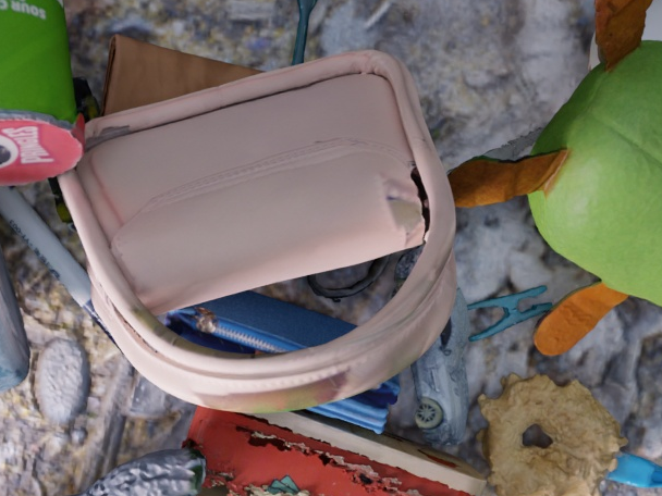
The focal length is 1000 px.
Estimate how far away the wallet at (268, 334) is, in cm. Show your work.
Endpoints: (172, 310), (381, 433)
True size ≈ 13.8 cm
Size in the image = √((381 − 172)² + (433 − 310)²) = 243 px
Distance = focal length × true size / size in the image = 1000 × 13.8 / 243 = 56.8 cm
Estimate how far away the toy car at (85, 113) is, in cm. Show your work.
Endpoints: (89, 82), (57, 213)
True size ≈ 8.0 cm
Size in the image = √((89 − 57)² + (213 − 82)²) = 135 px
Distance = focal length × true size / size in the image = 1000 × 8.0 / 135 = 59.3 cm
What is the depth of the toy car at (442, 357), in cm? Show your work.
Endpoints: (419, 249), (442, 449)
True size ≈ 11.9 cm
Size in the image = √((442 − 419)² + (449 − 249)²) = 201 px
Distance = focal length × true size / size in the image = 1000 × 11.9 / 201 = 59.2 cm
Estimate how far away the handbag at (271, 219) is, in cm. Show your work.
Endpoints: (62, 197), (453, 197)
True size ≈ 18.5 cm
Size in the image = 453 − 62 = 391 px
Distance = focal length × true size / size in the image = 1000 × 18.5 / 391 = 47.3 cm
